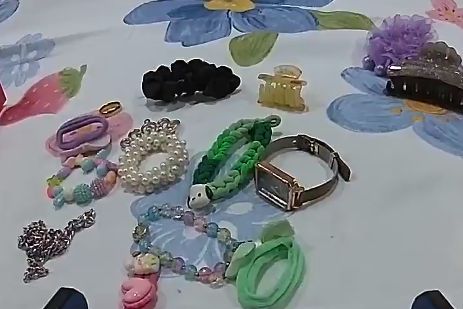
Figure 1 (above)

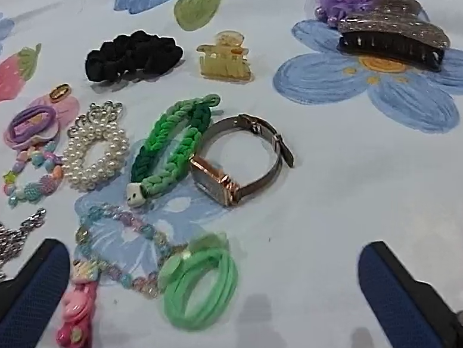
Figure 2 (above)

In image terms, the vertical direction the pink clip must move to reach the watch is up.
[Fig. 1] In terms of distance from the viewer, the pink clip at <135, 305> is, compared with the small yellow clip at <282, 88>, closer.
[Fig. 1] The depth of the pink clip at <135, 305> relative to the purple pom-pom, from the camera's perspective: closer.
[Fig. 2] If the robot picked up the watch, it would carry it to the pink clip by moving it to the left in the frame.
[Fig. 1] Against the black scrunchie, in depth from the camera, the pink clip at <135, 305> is closer.
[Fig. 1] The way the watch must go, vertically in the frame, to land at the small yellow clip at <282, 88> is up.
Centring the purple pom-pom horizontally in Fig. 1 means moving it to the left.
